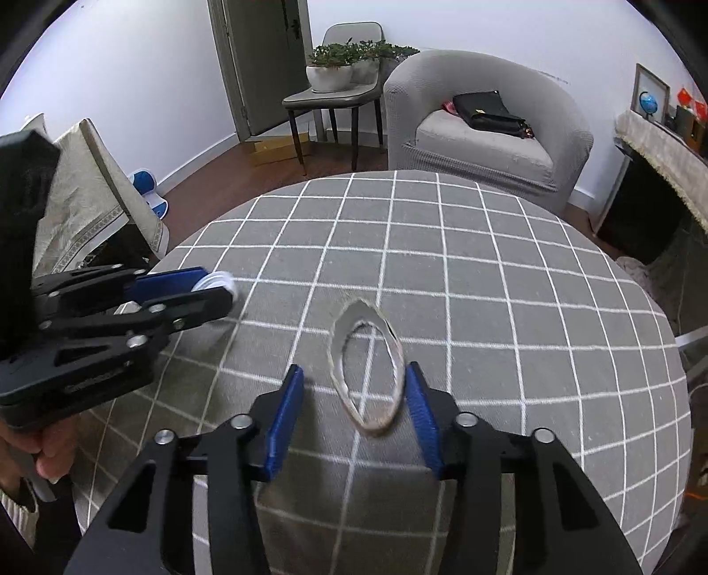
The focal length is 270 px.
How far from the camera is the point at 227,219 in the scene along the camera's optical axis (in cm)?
22.2

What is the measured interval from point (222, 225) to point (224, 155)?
2.09m

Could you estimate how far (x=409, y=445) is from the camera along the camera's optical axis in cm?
10.8

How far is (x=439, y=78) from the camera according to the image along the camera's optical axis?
32.49 inches

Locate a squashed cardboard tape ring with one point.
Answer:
(366, 369)

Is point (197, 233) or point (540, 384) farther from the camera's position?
point (197, 233)

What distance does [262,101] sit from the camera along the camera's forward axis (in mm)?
1832

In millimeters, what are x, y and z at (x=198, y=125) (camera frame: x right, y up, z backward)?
(-1173, 1310, -1499)

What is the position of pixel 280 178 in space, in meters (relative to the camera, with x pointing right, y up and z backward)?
(-0.397, 0.658, -1.348)

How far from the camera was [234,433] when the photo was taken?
67 millimetres

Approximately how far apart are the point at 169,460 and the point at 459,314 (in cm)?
15.1

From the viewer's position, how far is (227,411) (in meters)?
0.12

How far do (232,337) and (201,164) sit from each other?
7.160ft

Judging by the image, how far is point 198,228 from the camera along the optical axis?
1151mm

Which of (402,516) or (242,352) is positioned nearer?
(402,516)

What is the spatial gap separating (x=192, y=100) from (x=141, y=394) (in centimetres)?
219.9

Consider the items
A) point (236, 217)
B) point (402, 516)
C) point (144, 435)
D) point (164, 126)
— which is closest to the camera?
point (402, 516)

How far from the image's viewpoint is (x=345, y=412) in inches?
4.72
